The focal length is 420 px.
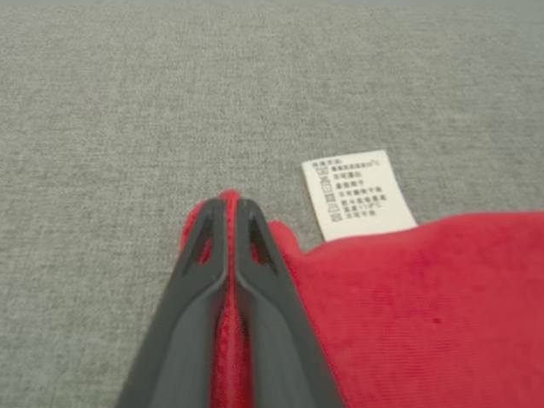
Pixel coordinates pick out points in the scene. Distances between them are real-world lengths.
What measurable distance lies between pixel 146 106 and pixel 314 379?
0.118m

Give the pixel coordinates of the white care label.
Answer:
(357, 195)

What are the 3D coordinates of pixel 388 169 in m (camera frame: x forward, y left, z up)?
(0.133, -0.035, 0.011)

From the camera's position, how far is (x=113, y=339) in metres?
0.095

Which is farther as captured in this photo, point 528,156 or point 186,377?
point 528,156

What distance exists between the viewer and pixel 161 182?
126 mm

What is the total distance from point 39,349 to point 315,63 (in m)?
0.142

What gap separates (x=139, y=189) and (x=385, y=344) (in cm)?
7.8

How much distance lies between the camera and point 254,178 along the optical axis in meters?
0.128

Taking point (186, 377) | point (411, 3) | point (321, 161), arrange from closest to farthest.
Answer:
point (186, 377) → point (321, 161) → point (411, 3)

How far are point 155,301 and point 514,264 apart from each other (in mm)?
89

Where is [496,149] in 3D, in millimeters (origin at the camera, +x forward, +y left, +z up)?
(141, -71, 18)

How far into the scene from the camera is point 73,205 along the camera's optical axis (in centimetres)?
11.9

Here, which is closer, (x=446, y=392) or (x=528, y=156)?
(x=446, y=392)

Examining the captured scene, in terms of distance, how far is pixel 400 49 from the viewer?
0.597 ft

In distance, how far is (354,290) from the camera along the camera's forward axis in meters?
0.105

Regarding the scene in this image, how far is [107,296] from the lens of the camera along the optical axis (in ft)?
0.333

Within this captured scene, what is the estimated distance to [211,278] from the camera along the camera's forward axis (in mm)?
79
